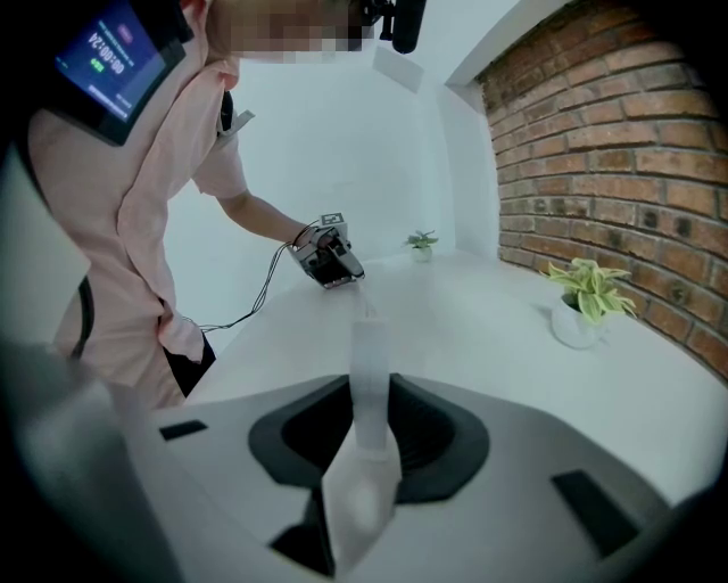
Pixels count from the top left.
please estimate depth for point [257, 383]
It's about 155mm away.
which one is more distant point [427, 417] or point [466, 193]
The more distant is point [466, 193].
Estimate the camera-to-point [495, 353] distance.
It's roughly 141mm from the lens.
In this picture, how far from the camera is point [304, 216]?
It's roughly 650mm from the lens.
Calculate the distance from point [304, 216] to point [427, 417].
It comes to 748mm.
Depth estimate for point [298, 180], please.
Roughly 599mm.
